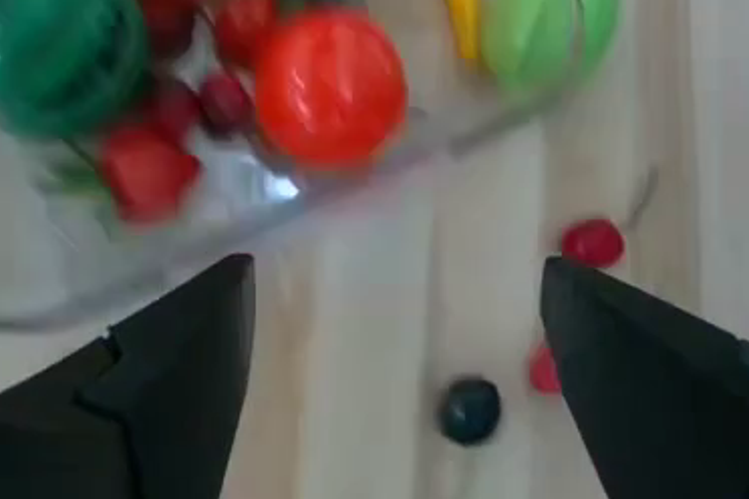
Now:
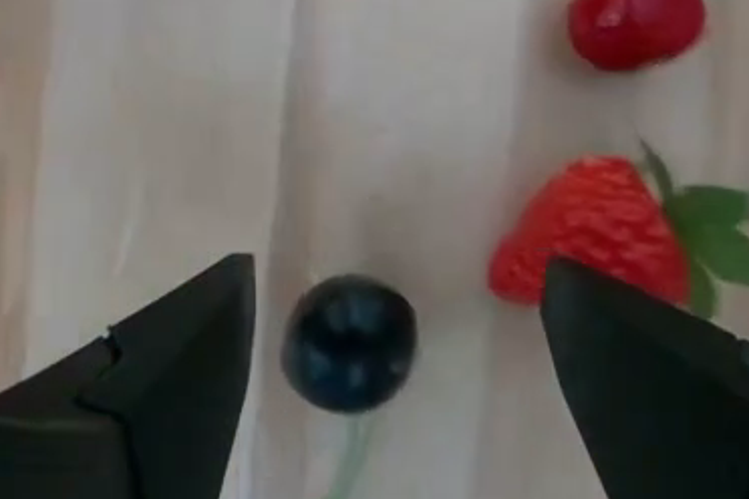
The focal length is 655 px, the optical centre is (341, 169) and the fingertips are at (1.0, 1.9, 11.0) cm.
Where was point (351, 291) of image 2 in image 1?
[470, 383]
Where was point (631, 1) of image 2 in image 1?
[586, 242]
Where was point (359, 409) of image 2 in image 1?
[472, 446]
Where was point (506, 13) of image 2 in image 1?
[528, 247]
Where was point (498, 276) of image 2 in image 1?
[536, 380]
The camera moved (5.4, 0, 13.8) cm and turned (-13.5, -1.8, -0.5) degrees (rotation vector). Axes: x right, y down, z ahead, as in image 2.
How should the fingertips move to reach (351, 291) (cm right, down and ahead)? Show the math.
In image 1: (470, 383)
Lens distortion: small
Corrected for the turn = (470, 383) rotated by (13.5, 1.8, 0.5) degrees = (484, 224)
Shift in x = 484 − 351 = 133 px
Pixels from centre = 484 − 341 = 143 px
Depth = (focal length × move right − pixels from centre × move ahead) / shift = (655 × 5.4 − 143 × 13.8) / 133 = (3537 − 1973.4) / 133 = 1563.6 / 133 = 11.8 cm
Right of the camera = (x − centre x) × depth / focal length = (351 − 341) × 11.8 / 655 = 0.2 cm
Down from the camera = (y − centre y) × depth / focal length = (291 − 169) × 11.8 / 655 = 2.2 cm
From the fingertips = (right, down, depth) − fingertips = (0.2, 2.2, 11.8) − (1.0, 1.9, 11.0) = (-0.8, 0.3, 0.8) cm
Is that point where the fingertips would close? maybe
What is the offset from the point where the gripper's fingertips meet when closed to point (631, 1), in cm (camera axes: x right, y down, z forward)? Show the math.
In image 1: (586, 242)
Lens distortion: small
Corrected for the turn = (586, 242) rotated by (13.5, 1.8, 0.5) degrees = (610, 89)
Shift in y = 89 − 1 = 88 px
Pixels from centre = 89 − 169 = -80 px
Depth = (focal length × move down − pixels from centre × move ahead) / shift = (655 × 0 − (-80) × 13.8) / 88 = (0 − (-1104)) / 88 = 1104 / 88 = 12.5 cm
Right of the camera = (x − centre x) × depth / focal length = (631 − 341) × 12.5 / 655 = 5.5 cm
Down from the camera = (y − centre y) × depth / focal length = (1 − 169) × 12.5 / 655 = -3.2 cm
From the fingertips = (right, down, depth) − fingertips = (5.5, -3.2, 12.5) − (1.0, 1.9, 11.0) = (4.5, -5.1, 1.5) cm
Is that point where the fingertips would close? no
